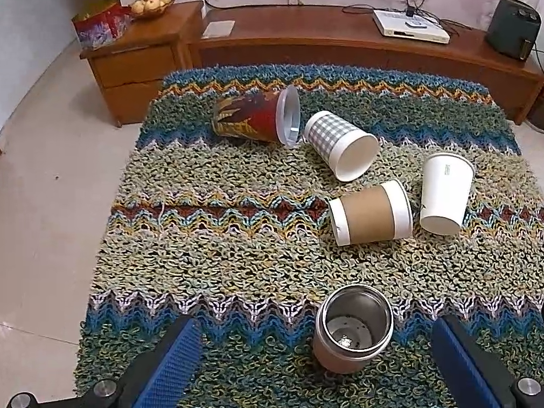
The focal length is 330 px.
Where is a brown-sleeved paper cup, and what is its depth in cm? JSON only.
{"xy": [376, 213], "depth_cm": 35.4}
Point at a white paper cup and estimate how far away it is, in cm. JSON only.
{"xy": [447, 174], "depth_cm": 37.9}
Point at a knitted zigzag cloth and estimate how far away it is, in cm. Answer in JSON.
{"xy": [217, 230], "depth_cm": 40.3}
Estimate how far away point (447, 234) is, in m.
0.397
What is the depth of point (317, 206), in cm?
42.0
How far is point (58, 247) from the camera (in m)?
1.078
